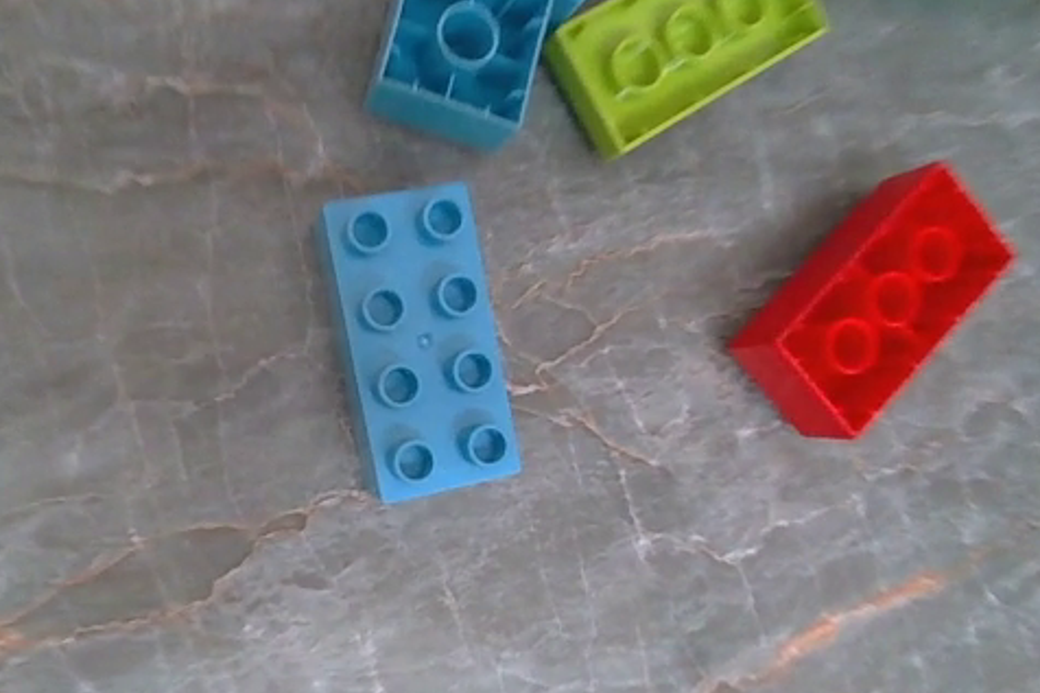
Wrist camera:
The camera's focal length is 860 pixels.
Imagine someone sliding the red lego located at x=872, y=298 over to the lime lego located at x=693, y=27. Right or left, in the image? left
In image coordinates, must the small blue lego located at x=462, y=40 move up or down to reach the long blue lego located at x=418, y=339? down
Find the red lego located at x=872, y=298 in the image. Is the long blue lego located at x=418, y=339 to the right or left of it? left
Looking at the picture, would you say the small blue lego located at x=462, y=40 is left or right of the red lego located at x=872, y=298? left
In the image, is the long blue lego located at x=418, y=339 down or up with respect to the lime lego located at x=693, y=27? down
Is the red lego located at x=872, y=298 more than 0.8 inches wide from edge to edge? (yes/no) Yes
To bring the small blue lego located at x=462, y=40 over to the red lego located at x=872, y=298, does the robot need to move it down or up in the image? down
